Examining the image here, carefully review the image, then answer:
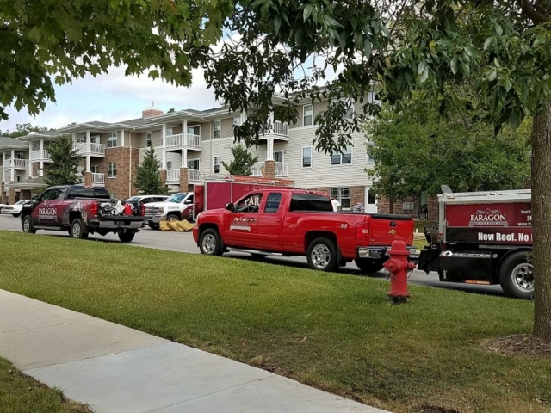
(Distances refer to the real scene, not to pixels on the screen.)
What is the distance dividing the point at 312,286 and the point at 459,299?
2392mm

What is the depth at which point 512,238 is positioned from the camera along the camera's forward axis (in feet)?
30.2

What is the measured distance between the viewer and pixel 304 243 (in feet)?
40.2

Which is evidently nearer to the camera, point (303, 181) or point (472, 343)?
point (472, 343)

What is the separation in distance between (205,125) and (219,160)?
338cm

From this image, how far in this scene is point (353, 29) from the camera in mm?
3354

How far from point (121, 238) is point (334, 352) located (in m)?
14.8

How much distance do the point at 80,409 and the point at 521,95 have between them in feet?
12.6

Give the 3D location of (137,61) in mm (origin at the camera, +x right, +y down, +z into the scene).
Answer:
(-1364, -1432, 5230)

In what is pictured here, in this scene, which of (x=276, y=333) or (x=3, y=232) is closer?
(x=276, y=333)

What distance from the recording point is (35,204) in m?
20.2

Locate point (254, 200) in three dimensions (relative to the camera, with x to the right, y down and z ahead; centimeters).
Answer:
(-54, -17, 1363)

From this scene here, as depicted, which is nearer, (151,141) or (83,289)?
(83,289)

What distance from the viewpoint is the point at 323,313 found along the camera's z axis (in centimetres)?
700

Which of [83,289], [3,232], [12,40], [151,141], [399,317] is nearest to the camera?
[12,40]

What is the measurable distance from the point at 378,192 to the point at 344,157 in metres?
8.89

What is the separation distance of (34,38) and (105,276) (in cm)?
628

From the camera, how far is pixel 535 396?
413 cm

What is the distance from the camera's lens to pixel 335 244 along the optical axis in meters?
11.6

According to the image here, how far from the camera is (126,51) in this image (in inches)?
195

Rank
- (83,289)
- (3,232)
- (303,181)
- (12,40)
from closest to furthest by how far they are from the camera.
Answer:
(12,40), (83,289), (3,232), (303,181)

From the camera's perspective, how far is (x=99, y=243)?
15.9m

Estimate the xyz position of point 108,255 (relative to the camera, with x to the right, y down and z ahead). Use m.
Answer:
(-3.96, 1.18, 12.61)
